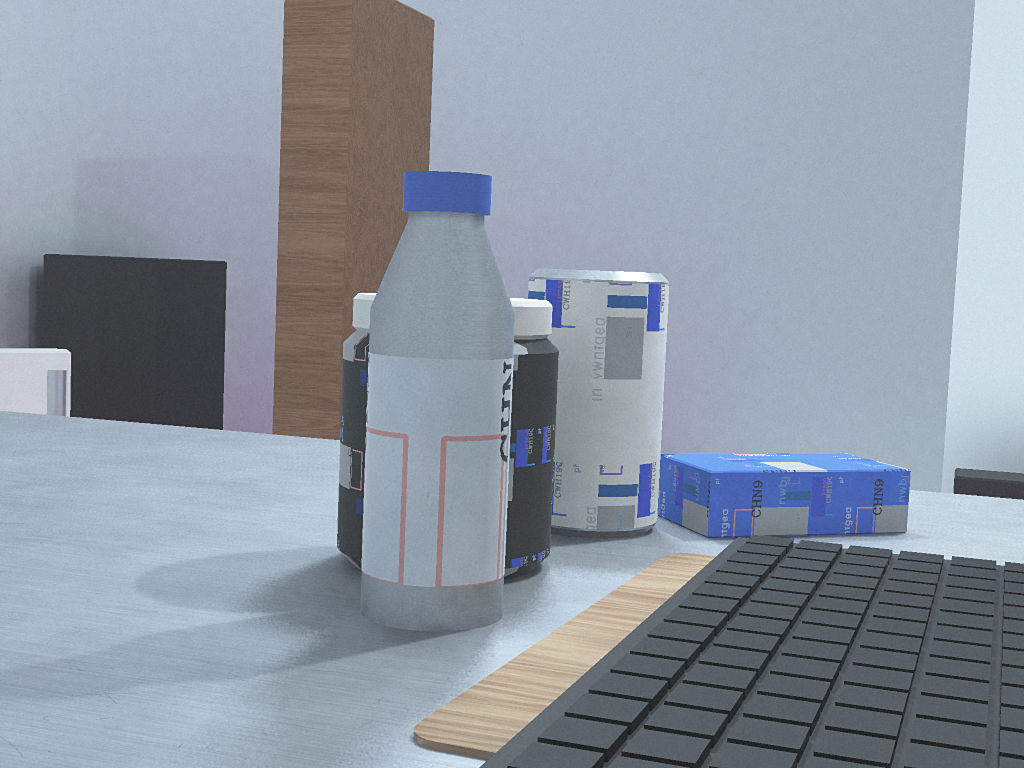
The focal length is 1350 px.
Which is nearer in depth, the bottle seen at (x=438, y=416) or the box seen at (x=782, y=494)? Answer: the bottle
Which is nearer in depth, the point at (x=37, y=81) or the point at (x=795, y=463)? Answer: the point at (x=795, y=463)
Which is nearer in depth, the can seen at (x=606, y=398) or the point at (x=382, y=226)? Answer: the can seen at (x=606, y=398)
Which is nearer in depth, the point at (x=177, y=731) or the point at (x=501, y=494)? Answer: the point at (x=177, y=731)
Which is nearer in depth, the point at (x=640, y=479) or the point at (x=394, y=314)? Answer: the point at (x=394, y=314)
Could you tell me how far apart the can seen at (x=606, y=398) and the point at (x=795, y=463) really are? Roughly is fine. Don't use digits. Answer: twelve centimetres
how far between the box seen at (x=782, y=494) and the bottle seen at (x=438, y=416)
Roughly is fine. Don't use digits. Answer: twenty-five centimetres
